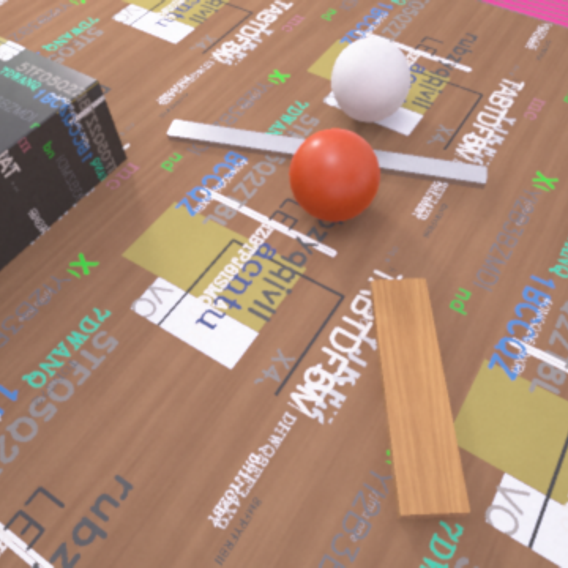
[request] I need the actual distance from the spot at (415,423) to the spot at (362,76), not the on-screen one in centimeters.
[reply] approximately 23 cm
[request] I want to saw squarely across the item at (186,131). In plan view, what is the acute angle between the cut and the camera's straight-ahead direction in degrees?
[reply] approximately 14 deg
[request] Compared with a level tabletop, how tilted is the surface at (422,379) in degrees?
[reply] approximately 0 deg
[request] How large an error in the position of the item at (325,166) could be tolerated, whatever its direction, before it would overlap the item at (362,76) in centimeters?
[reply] approximately 4 cm
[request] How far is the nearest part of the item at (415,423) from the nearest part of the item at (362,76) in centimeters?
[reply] approximately 13 cm
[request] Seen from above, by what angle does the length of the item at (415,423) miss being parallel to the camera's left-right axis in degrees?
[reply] approximately 89 deg
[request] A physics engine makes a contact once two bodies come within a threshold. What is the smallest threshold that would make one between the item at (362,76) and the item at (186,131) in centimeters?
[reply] approximately 2 cm
